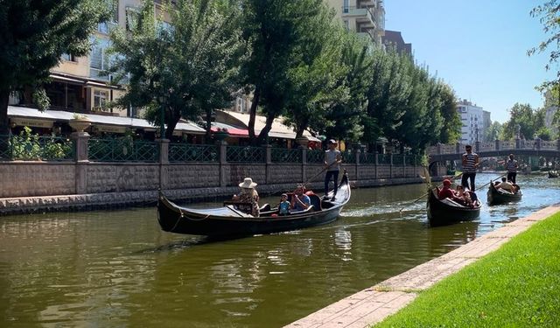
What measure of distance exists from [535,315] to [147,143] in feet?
75.0

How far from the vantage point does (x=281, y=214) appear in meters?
16.5

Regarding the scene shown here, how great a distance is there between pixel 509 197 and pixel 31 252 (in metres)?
21.9

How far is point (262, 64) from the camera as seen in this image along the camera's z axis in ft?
110

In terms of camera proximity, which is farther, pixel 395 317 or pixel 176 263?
pixel 176 263

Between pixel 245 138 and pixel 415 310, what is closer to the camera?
pixel 415 310

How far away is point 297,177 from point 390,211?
1477 cm

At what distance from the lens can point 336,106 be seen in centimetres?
4122

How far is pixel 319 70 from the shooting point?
34.5 m

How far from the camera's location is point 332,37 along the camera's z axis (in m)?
37.5

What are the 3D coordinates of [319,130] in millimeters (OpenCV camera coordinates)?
(2693, -2250, 41281)

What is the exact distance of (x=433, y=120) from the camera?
2552 inches

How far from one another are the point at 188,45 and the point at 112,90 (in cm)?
1091

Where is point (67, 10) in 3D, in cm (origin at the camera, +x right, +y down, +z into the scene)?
(-747, -542, 2148)

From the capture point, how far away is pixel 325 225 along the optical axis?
18.2m

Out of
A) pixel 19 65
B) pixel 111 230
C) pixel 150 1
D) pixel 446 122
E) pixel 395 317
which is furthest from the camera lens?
pixel 446 122

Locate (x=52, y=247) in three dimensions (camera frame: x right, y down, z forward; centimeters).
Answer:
(-492, 180, 1322)

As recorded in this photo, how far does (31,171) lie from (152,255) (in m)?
10.8

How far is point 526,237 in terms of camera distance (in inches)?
425

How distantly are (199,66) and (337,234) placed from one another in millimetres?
14225

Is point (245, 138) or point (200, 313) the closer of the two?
point (200, 313)

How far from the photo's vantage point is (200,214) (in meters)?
13.2

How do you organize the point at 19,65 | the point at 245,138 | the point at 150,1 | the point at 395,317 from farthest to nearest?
the point at 245,138
the point at 150,1
the point at 19,65
the point at 395,317
